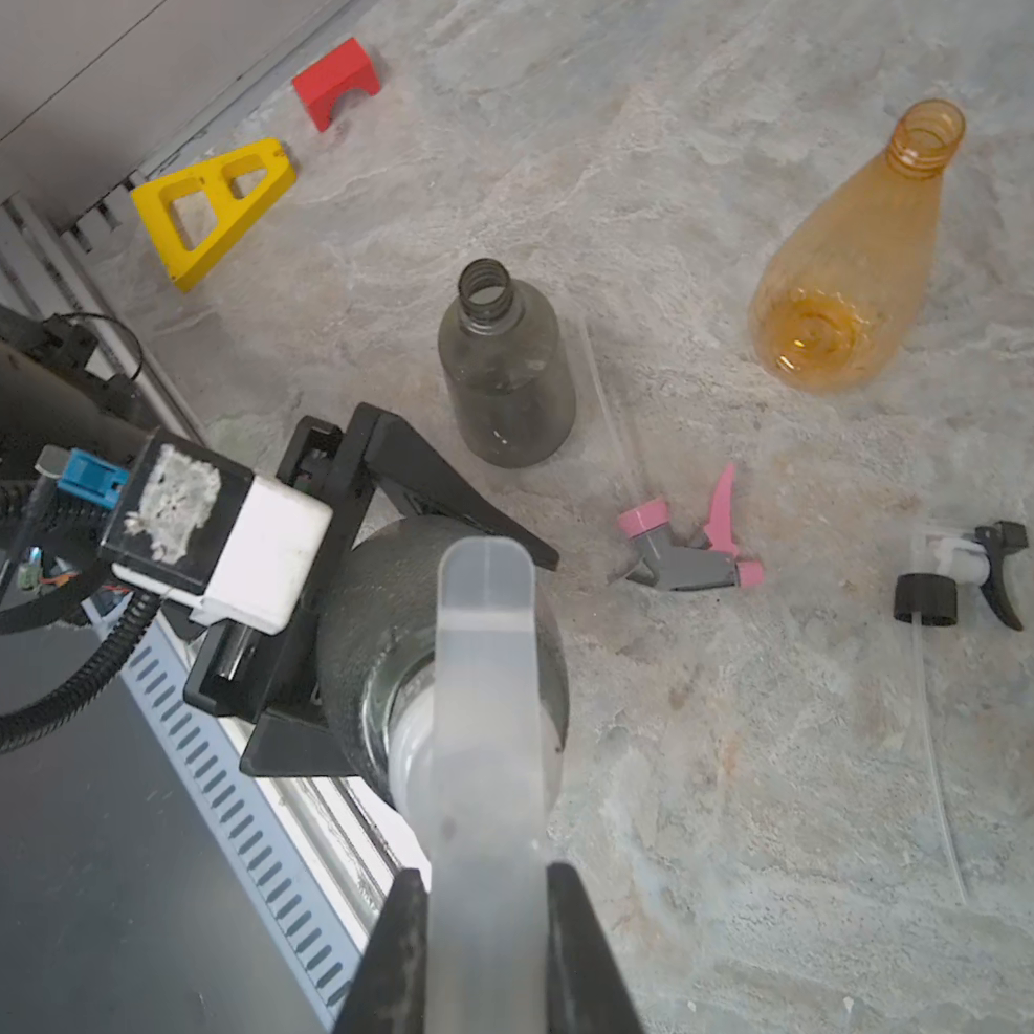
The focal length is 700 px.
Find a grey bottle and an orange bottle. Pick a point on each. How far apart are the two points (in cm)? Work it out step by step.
Grey bottle: pixel (502, 350), depth ≈ 37.7 cm
Orange bottle: pixel (837, 298), depth ≈ 40.8 cm
Offset across the image ≈ 19.9 cm
Depth offset = 40.8 − 37.7 = 3.1 cm
Straight-line distance = √(offset across the image² + depth offset²) = √(19.9² + 3.1²) = 20.1 cm
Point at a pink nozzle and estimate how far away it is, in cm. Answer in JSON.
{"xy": [649, 517], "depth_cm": 43.6}
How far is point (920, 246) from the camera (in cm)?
36.2
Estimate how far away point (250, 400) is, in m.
0.53
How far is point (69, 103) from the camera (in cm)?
59.0
